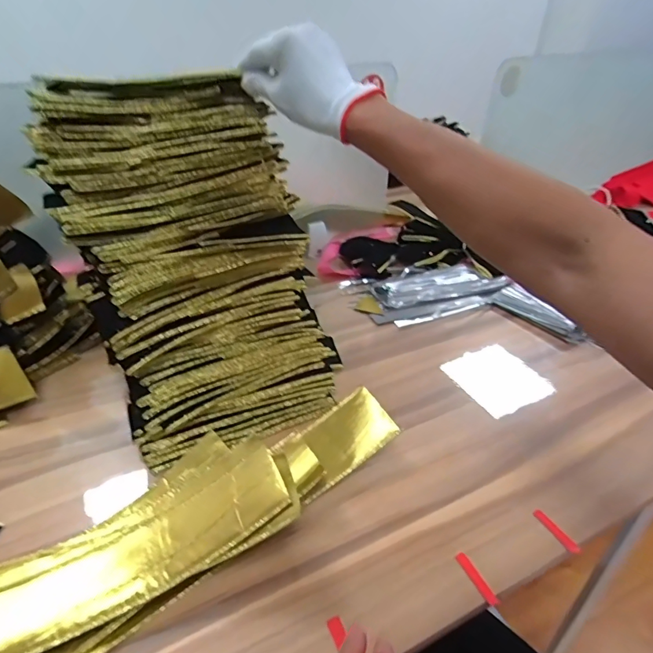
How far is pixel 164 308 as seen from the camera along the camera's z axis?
42.4 cm

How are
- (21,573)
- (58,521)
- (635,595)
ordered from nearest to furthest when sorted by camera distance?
(21,573) → (58,521) → (635,595)

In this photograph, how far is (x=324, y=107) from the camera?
0.392m

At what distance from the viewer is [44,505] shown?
0.390m

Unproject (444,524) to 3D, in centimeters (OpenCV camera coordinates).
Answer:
(10.7, 18.0, 38.7)

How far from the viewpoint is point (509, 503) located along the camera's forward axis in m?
0.413

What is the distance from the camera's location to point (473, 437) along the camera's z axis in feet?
1.555

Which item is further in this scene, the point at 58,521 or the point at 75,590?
the point at 58,521

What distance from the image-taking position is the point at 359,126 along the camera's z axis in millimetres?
372

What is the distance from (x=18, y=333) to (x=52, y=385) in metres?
0.077

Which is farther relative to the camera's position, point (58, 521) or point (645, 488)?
point (645, 488)

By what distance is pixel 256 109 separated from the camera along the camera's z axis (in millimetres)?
478

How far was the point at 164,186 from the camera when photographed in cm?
42.9

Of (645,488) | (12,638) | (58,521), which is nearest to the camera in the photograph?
(12,638)

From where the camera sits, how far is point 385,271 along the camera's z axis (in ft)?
2.483

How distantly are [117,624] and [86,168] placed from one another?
15.12 inches

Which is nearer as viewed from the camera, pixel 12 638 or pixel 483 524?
pixel 12 638

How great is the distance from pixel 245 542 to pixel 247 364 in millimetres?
192

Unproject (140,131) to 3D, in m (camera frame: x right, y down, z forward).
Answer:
(-0.186, -0.193, 0.434)

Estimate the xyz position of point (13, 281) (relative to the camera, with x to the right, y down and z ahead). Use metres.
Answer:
(-0.375, -0.054, 0.508)

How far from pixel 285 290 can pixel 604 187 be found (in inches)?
38.00

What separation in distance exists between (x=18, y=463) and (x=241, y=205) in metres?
0.348

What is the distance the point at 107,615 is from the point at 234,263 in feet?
1.031
